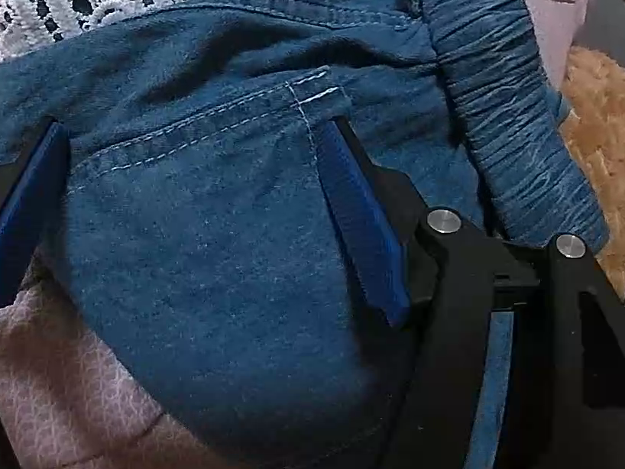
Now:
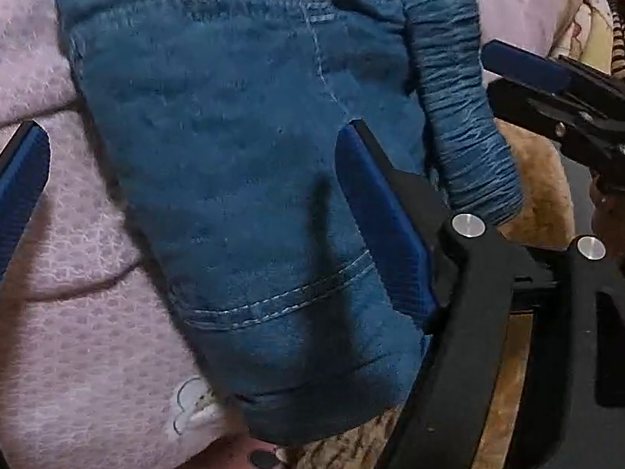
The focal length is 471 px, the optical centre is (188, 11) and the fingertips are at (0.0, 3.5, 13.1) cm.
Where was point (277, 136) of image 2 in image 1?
[276, 289]
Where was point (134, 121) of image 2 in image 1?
[102, 303]
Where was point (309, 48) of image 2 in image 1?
[304, 149]
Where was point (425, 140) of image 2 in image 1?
[481, 204]
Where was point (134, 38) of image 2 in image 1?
[79, 211]
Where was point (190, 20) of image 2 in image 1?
[139, 169]
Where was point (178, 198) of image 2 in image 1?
[172, 374]
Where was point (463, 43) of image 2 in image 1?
[516, 69]
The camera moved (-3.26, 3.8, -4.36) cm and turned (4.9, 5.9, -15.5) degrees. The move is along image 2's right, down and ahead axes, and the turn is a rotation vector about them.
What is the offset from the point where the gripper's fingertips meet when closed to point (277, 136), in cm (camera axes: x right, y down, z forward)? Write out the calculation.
Match in image 1: (276, 289)
Lens distortion: too large to triangulate
Depth ≈ 13.1 cm
Right of the camera ≈ 2.6 cm
Down from the camera ≈ 3.6 cm
From the fingertips = (right, down, depth) - fingertips = (2.6, 3.6, 13.1) - (0.0, 3.5, 13.1) = (2.6, 0.1, 0.0) cm
Would closing now pinch that exact spot? maybe
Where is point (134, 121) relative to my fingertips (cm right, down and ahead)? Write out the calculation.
Match in image 1: (102, 303)
Lens distortion: too large to triangulate
Depth ≈ 13.0 cm
Right of the camera = (x - centre x) · depth / focal length = (134 - 188) · 13.0 / 471 = -1.5 cm
Down from the camera = (y - centre y) · depth / focal length = (121 - 11) · 13.0 / 471 = 3.0 cm
From the fingertips = (right, down, depth) - fingertips = (-1.5, 3.0, 13.0) - (0.0, 3.5, 13.1) = (-1.5, -0.5, -0.1) cm
Would closing now pinch that exact spot? yes
